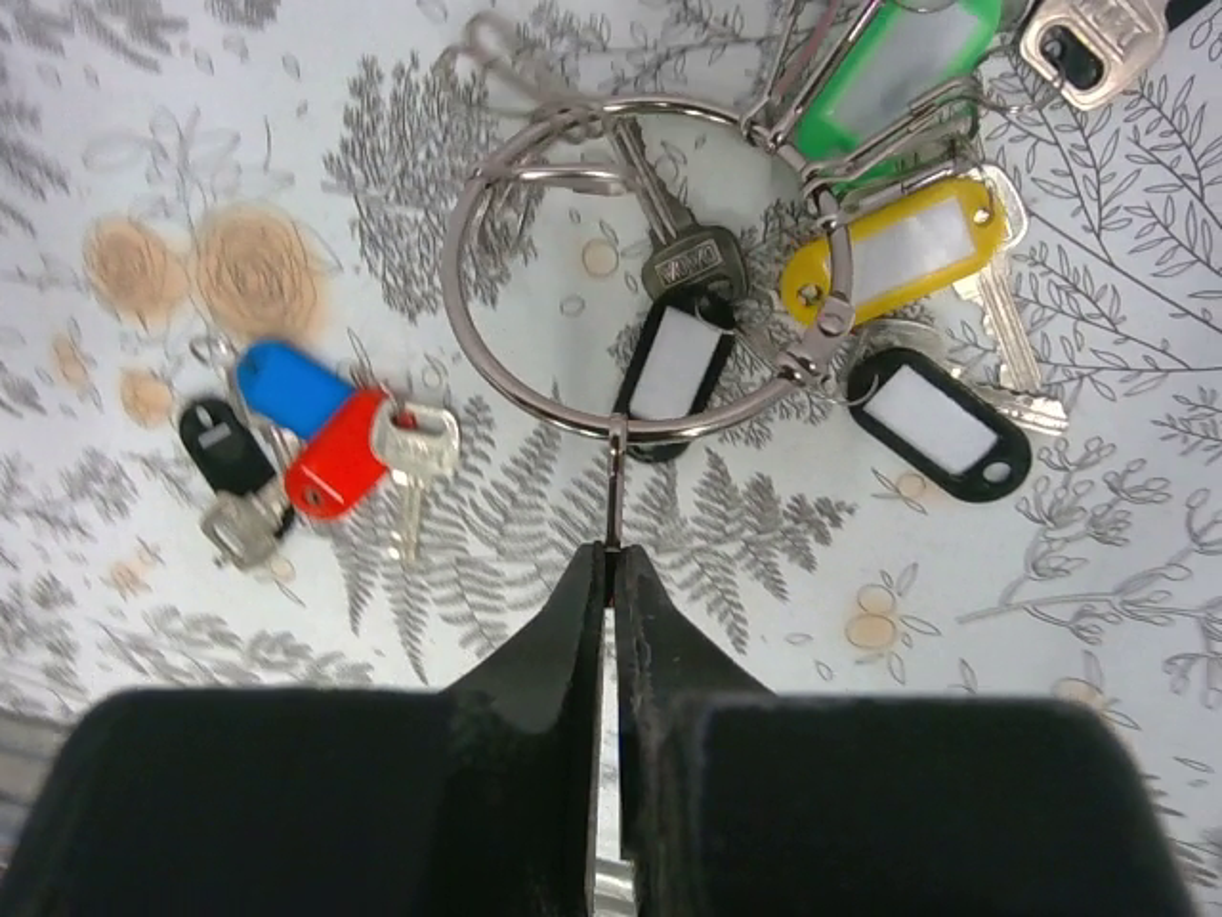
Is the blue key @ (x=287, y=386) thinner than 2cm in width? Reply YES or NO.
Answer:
NO
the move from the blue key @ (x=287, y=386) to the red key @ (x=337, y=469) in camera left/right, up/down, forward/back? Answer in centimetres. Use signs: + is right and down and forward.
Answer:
[1.3, 2.3, 0.4]
